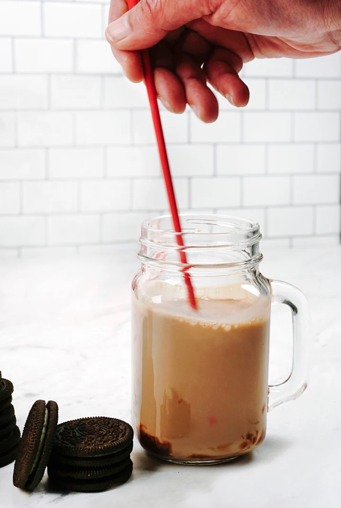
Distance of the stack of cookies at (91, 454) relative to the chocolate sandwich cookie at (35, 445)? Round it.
0.03 m or so.
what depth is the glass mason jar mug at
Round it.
About 0.47 m.
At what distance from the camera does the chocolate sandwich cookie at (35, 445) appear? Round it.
Roughly 0.45 m from the viewpoint.
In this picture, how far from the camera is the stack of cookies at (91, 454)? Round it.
0.45 m, roughly.
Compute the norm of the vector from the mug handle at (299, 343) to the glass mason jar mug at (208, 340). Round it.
Around 0.07 m, point to point.
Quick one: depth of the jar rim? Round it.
0.50 m or so.
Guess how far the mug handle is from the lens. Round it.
0.51 m or so.
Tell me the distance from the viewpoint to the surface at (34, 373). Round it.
0.63 m, roughly.
